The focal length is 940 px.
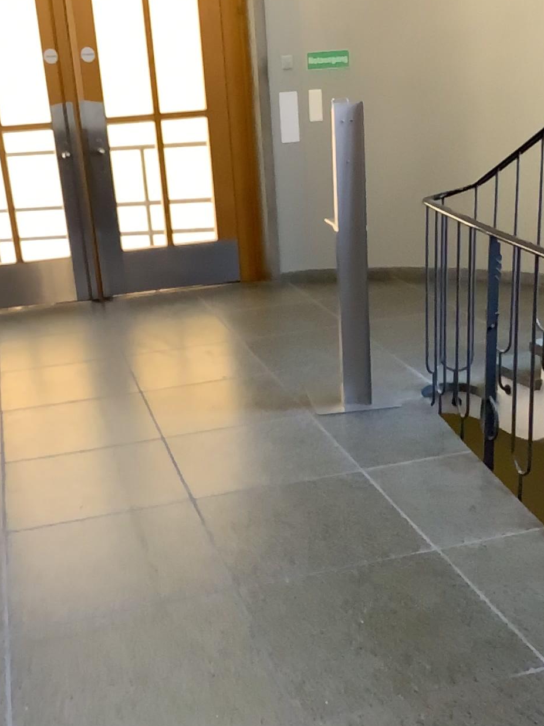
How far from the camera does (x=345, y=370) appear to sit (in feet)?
14.2

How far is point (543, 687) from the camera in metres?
2.36

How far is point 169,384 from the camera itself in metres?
4.83

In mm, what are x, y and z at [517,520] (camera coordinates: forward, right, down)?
(3213, 840, 539)

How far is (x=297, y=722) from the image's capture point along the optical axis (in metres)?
2.29

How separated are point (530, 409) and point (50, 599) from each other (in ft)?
5.77

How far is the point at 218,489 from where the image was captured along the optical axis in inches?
142

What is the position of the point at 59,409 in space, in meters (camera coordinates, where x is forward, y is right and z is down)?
(4.56, -1.03, 0.23)

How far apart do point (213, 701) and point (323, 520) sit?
1032 millimetres

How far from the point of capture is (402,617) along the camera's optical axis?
2703 millimetres

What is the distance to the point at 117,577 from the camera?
3017 mm

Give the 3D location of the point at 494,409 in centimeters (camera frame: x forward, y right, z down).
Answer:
(357, 84, 18)

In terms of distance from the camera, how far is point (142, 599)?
2.88 metres

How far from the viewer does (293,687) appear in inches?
95.6
